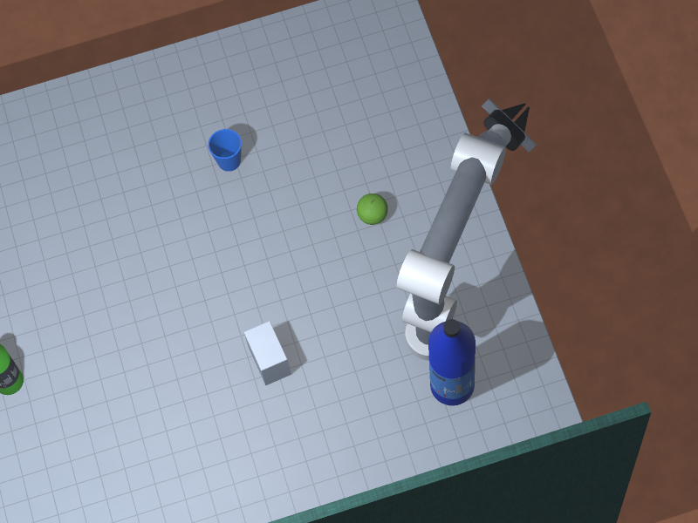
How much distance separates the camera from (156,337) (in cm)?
347.9

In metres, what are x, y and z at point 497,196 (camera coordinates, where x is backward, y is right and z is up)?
(-4.372, 0.380, 0.166)

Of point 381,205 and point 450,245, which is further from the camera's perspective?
point 381,205

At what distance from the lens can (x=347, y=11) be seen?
376.8 centimetres

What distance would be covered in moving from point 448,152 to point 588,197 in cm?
84.7

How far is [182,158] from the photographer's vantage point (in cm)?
364.4

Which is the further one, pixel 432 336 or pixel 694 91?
pixel 694 91

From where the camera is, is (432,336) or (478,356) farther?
(478,356)

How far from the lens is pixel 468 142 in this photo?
129.02 inches

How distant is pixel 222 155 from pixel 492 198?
1.905ft

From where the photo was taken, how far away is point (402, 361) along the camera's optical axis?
3427mm

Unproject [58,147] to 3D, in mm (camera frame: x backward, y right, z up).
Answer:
(-3672, -622, 244)

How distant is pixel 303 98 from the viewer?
12.094 feet

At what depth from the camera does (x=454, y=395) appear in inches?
130.98

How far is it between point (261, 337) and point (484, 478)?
2.316 ft

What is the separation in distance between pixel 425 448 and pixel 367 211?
0.506 metres

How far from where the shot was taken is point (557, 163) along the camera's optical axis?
4400 millimetres
